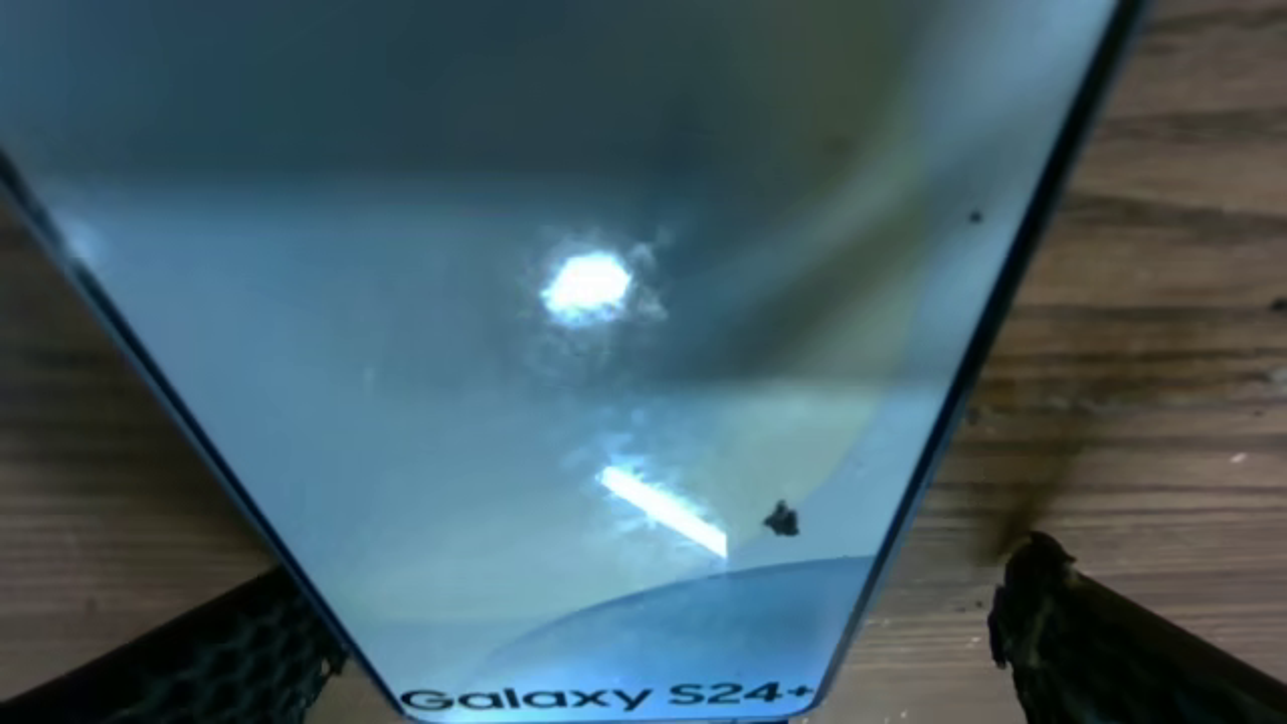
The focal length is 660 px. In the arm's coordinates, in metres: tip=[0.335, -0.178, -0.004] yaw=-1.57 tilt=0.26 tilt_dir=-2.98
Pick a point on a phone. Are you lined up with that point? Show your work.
Phone: pixel (547, 270)
Going straight down, the gripper lands at: (638, 594)
Offset right in the image ≈ -0.008 m
Offset up in the image ≈ 0.059 m
Image right, in the arm's axes = (cos(yaw), sin(yaw)) = (cos(-1.57), sin(-1.57)) = (0.001, -1.000)
Image up, in the arm's axes = (-sin(yaw), cos(yaw)) = (1.000, 0.001)
Move = offset right · image right + offset up · image up = -0.008 · (0.001, -1.000) + 0.059 · (1.000, 0.001) = (0.059, 0.008) m
Target = tip + move = (0.335, -0.178) + (0.059, 0.008) = (0.394, -0.170) m
Distance to move = √(0.059² + 0.008²) = 0.060 m
Lined up (within 0.02 m)? 0.060 ≥ 0.02, so no
